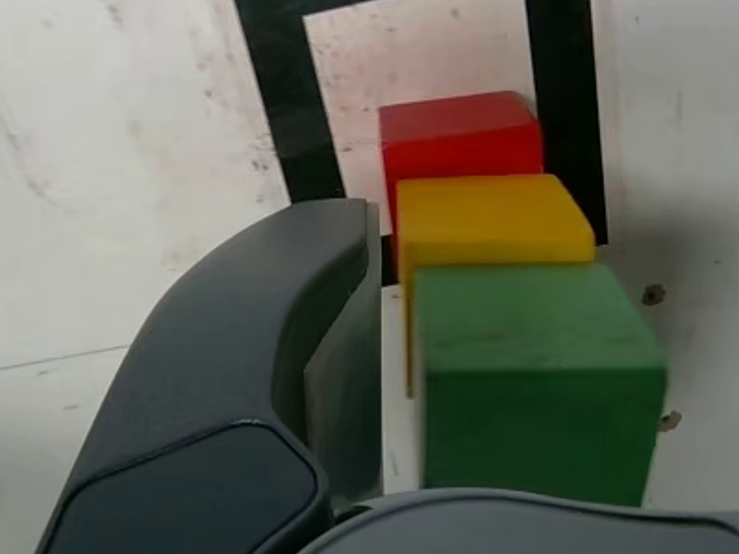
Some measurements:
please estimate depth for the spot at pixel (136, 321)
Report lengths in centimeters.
25.1 centimeters
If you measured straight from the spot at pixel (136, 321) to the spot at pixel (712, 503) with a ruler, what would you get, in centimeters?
23.5 centimeters
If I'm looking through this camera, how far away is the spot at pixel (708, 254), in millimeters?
240 millimeters
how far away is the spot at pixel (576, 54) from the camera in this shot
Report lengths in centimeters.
21.1 centimeters
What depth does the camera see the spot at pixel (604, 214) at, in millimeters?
233 millimeters
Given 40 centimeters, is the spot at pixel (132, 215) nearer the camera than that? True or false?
True
